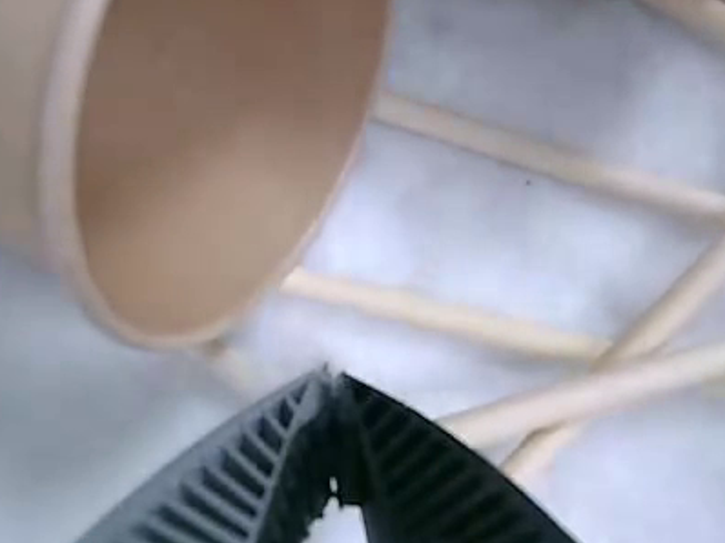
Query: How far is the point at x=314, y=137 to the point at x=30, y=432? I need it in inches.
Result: They're about 2.8 inches apart.
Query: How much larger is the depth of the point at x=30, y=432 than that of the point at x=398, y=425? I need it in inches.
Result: The point at x=30, y=432 is 1.2 inches farther back.
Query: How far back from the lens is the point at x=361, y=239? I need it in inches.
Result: It's roughly 5.6 inches from the lens.
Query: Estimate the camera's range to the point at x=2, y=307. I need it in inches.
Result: About 5.8 inches.
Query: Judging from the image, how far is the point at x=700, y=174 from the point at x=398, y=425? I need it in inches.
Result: Just about 2.7 inches.
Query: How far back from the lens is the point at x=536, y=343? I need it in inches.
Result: Roughly 5.3 inches from the viewpoint.
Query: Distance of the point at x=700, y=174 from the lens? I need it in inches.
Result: Estimated at 5.5 inches.
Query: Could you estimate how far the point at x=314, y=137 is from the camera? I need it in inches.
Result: Its depth is about 5.5 inches.
